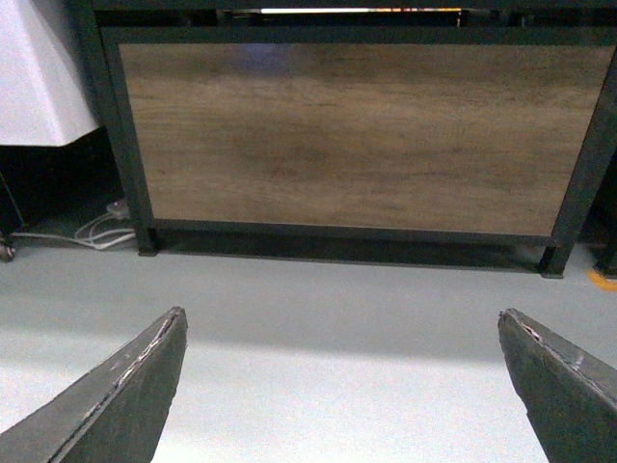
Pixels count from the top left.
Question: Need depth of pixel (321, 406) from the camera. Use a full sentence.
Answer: Judging by eye, pixel (321, 406) is 25.9 inches from the camera.

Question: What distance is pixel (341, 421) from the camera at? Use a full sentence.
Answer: Pixel (341, 421) lies at roughly 25.0 inches from the camera.

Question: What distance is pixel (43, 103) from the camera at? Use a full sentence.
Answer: Seen from the camera, pixel (43, 103) lies at a depth of 30.5 inches.

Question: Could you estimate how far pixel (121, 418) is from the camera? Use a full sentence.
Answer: The camera is separated from pixel (121, 418) by 2.8 inches.

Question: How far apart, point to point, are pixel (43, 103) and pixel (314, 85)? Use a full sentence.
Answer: The distance of pixel (43, 103) from pixel (314, 85) is about 21.7 inches.

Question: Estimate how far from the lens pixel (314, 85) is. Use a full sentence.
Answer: From where the picture was taken, pixel (314, 85) is about 30.2 inches away.

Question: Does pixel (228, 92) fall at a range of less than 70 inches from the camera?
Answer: Yes.

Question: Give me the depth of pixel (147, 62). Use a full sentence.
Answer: In camera coordinates, pixel (147, 62) has a depth of 30.5 inches.

